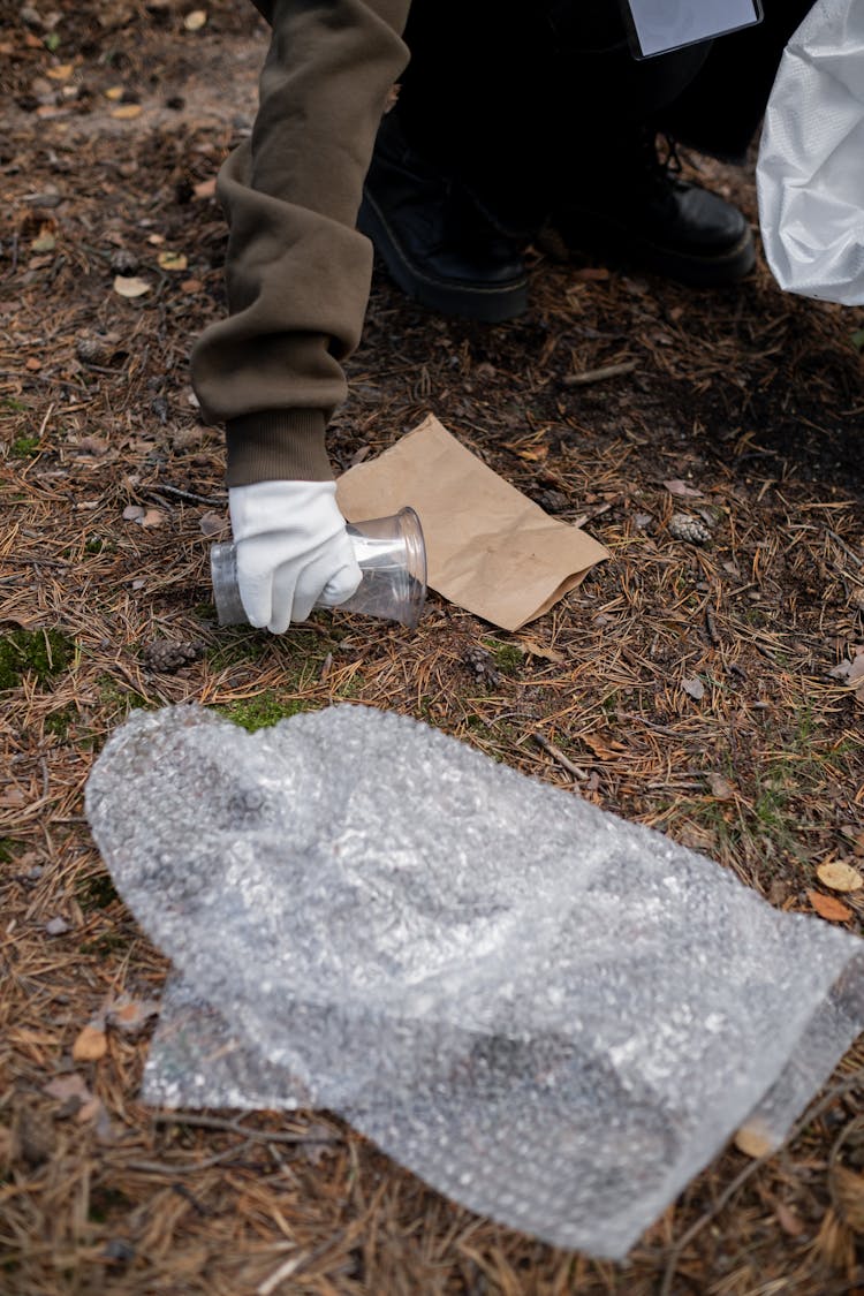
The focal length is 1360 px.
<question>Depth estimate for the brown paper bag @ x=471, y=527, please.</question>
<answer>1031 millimetres</answer>
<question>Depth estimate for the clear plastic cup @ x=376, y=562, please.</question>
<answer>962 millimetres</answer>
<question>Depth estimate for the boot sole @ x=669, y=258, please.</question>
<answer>1271 millimetres</answer>
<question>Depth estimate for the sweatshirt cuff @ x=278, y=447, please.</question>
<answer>879 millimetres</answer>
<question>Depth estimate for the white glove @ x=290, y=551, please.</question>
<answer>878 millimetres</answer>
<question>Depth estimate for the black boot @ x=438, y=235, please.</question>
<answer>1187 millimetres</answer>
